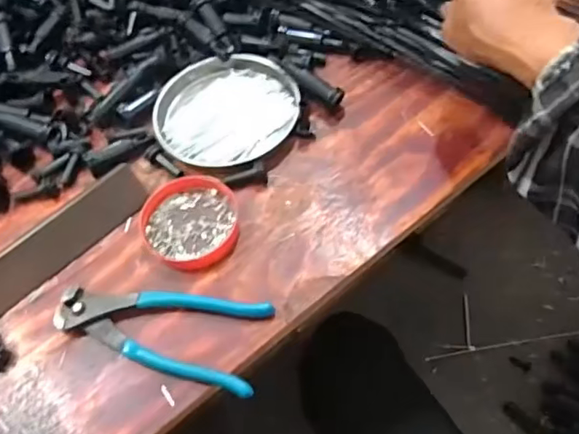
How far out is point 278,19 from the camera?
58.2cm

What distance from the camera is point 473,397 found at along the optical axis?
1113mm

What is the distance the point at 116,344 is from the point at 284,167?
0.20 m

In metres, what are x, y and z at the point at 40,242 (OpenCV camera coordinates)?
(-0.209, 0.021, 0.469)

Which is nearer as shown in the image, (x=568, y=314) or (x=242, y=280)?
(x=242, y=280)

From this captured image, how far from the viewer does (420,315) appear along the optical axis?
1.33 metres

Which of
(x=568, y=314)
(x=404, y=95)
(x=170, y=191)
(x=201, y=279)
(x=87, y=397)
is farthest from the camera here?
(x=568, y=314)

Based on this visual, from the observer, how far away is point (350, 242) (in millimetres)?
459

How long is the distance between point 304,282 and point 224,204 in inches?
3.94

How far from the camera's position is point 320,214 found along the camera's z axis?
47.5 cm

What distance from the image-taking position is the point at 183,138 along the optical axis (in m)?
0.53

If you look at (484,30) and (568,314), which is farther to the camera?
(568,314)

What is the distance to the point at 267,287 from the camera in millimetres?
437

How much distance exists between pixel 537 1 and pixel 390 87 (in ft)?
0.56

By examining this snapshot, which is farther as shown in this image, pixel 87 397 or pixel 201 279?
pixel 201 279

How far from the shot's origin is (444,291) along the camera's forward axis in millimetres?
1278

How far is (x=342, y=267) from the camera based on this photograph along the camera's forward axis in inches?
17.58

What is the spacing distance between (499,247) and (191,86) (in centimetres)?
85.6

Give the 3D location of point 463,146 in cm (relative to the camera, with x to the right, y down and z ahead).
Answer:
(15.7, -6.3, 50.4)

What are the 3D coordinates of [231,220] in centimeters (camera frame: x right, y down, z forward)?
(-4.8, 0.3, 47.1)

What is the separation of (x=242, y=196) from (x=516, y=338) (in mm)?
897

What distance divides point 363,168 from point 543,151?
15.8 cm

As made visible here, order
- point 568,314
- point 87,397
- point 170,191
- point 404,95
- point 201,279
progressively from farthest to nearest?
point 568,314 > point 404,95 > point 170,191 > point 201,279 > point 87,397
